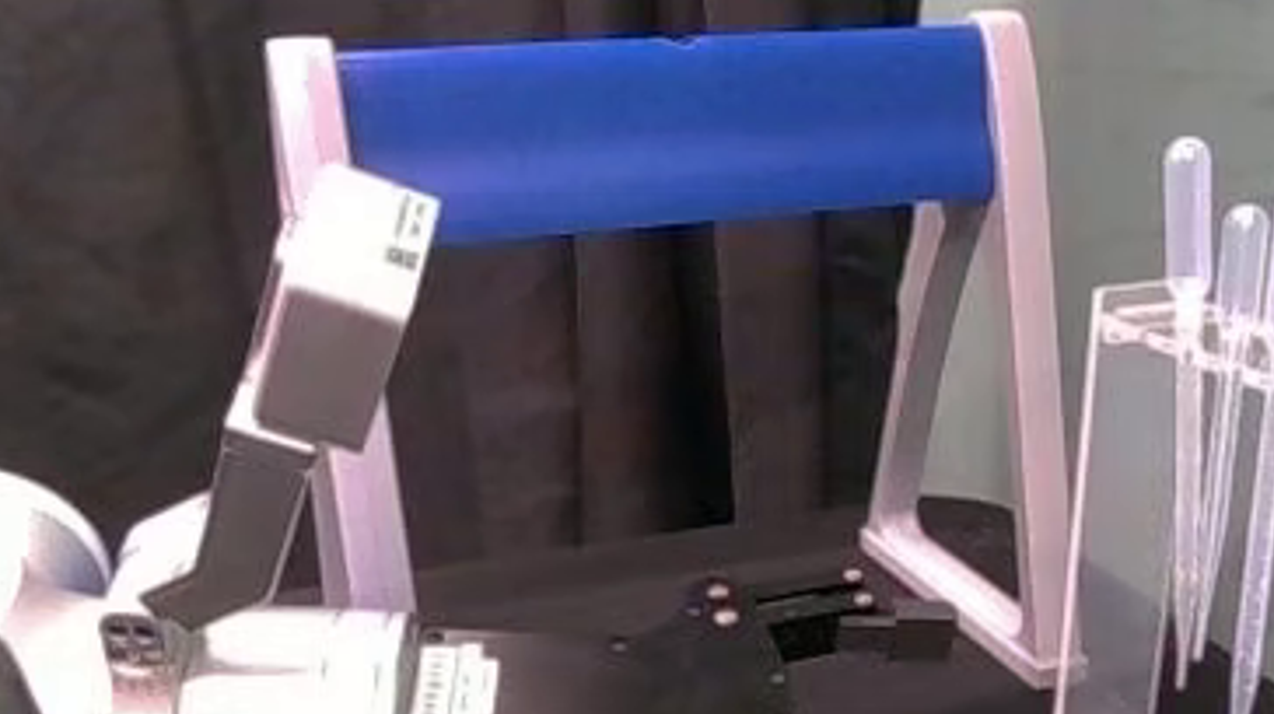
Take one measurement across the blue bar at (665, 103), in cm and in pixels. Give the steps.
Real span ≈ 6.9 cm
Edge pixels: (662, 39), (671, 221)
Span in pixels = √((671 - 662)² + (221 - 39)²) = 182 px
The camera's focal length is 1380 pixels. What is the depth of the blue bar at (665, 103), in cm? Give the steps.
Distance from the camera = focal length · real span / span in pixels = 1380 · 6.9 / 182 = 52.3 cm
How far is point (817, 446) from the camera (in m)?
0.957
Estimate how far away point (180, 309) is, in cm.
119.2
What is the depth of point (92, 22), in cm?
109.7
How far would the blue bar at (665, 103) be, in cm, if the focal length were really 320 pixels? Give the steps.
Distance from the camera = focal length · real span / span in pixels = 320 · 6.9 / 182 = 12.1 cm
